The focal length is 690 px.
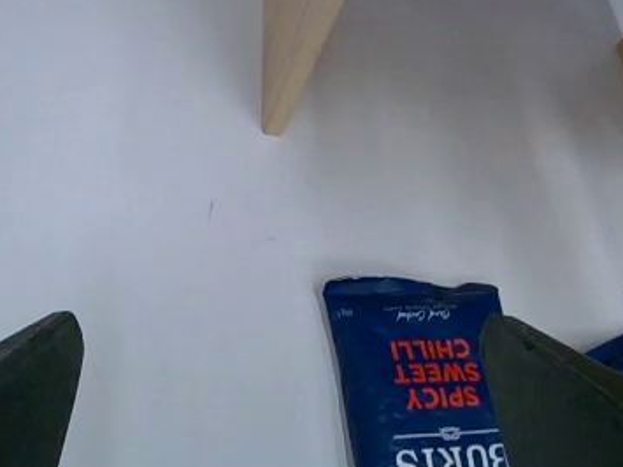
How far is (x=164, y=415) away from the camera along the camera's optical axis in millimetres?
395

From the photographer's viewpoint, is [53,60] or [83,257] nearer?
[83,257]

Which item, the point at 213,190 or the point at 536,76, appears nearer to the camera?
the point at 213,190

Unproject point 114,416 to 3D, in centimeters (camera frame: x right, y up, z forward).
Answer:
(-11.2, -10.5, 38.6)

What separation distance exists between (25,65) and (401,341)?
0.33 metres

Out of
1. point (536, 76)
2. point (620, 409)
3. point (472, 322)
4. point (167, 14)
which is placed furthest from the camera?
point (536, 76)

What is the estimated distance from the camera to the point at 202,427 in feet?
1.31

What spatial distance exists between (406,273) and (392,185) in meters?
0.08

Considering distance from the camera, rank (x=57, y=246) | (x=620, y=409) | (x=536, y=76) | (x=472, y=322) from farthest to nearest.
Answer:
(x=536, y=76) → (x=472, y=322) → (x=57, y=246) → (x=620, y=409)

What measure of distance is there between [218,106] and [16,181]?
15.9 cm

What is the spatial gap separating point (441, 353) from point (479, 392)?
0.112 ft

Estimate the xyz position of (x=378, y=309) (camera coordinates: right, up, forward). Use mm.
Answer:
(44, -50, 453)

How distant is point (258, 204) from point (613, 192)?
0.33 m

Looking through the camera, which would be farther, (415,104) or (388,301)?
(415,104)

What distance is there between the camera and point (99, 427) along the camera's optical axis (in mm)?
381

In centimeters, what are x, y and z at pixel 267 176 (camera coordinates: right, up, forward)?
(-3.2, 4.2, 50.2)

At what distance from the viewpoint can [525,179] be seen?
1.920 ft

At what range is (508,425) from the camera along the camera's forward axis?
0.456ft

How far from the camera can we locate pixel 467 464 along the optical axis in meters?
0.41

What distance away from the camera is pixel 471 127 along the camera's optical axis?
23.44 inches

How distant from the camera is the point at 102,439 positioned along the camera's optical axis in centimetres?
37.8

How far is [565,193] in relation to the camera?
594 mm

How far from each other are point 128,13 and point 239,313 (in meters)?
0.26
